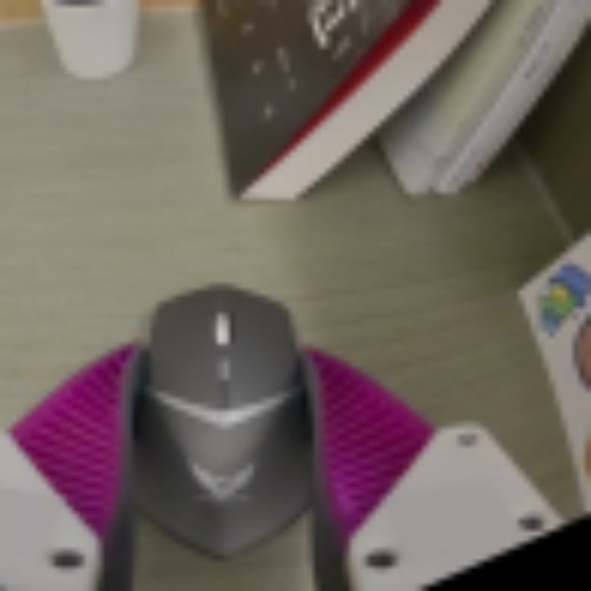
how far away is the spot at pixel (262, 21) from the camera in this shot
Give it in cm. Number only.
24.3
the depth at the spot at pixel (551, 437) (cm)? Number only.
21.3
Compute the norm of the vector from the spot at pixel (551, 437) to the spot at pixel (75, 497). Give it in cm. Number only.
20.1
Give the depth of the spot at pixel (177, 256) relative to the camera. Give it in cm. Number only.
23.2
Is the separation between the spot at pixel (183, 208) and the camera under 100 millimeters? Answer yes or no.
No
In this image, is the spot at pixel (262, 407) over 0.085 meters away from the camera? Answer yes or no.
Yes
